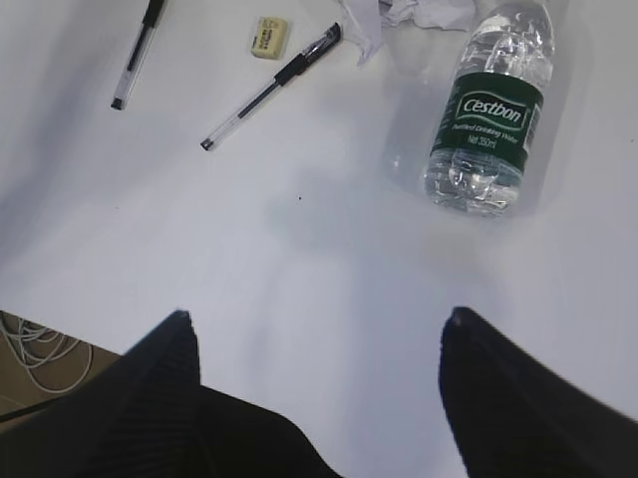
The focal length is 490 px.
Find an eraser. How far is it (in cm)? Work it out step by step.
Pixel: (268, 36)
Edge pixels: (254, 34), (286, 42)
Size in pixels = sqrt((286 - 254)^2 + (42 - 34)^2) = 33 px
Actual size ≈ 2.7 cm
Depth = focal length * actual size / size in pixels = 490 * 2.7 / 33 = 40.1 cm
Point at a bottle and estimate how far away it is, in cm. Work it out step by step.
Pixel: (488, 110)
Edge pixels: (450, 92), (540, 117)
Size in pixels = sqrt((540 - 450)^2 + (117 - 92)^2) = 93 px
Actual size ≈ 5.9 cm
Depth = focal length * actual size / size in pixels = 490 * 5.9 / 93 = 31.1 cm
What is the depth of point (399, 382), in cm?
34.2
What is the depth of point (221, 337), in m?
0.378
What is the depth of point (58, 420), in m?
0.073
